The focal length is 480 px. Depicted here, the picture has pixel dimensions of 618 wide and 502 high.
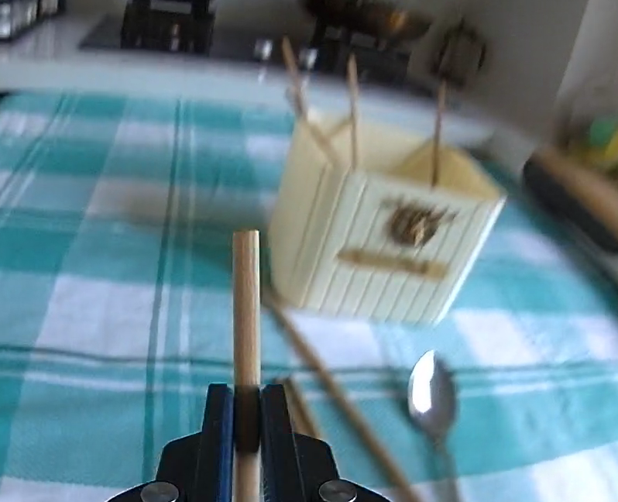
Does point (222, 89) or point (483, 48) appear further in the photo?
point (483, 48)

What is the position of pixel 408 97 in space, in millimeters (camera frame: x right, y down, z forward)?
(206, -309, 920)

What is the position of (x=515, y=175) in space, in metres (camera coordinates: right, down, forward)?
(0.391, -0.143, 0.835)

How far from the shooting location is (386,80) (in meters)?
1.007

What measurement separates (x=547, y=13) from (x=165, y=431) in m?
1.229

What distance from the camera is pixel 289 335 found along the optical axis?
0.356 metres

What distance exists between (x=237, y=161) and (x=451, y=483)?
0.445m

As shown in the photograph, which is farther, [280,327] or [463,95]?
[463,95]

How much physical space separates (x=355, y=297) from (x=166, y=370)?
16.2cm

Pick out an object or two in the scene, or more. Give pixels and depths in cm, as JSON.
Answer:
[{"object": "cream utensil holder", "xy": [382, 245], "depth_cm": 35.4}, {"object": "wooden chopstick", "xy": [246, 307], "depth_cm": 13.6}]

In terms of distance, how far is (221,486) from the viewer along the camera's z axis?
7.5cm

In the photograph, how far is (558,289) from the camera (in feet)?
1.795

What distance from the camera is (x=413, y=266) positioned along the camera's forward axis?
37.0 cm

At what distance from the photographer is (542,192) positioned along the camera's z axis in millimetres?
756

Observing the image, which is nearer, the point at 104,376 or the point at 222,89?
the point at 104,376

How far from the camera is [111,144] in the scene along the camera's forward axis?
54.4 centimetres

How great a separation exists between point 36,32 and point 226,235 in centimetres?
71.4

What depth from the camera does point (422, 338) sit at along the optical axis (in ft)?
1.303
